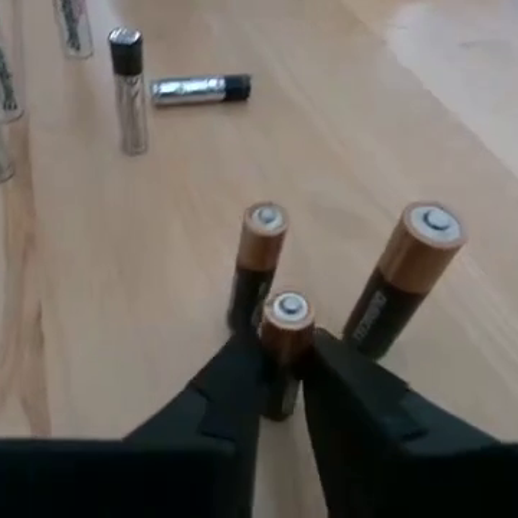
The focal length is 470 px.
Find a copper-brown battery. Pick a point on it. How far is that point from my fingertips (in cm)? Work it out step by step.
Where the fingertips would meet: at (283, 342), depth ≈ 10.9 cm
Copper-brown battery: at (429, 235), depth ≈ 9.6 cm
Ahead = object depth - fingertip depth = 9.6 - 10.9 = -1.3 cm
Right of the fingertips ≈ 2.9 cm
Down from the fingertips ≈ -2.4 cm
Distance = √(ahead² + right² + down²) = √((-1.3)² + 2.9² + (-2.4)²) = 4.0 cm
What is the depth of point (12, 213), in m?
0.153
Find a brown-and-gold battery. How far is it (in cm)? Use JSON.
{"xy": [288, 321], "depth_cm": 9.2}
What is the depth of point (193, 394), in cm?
7.0
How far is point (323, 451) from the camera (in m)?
0.087
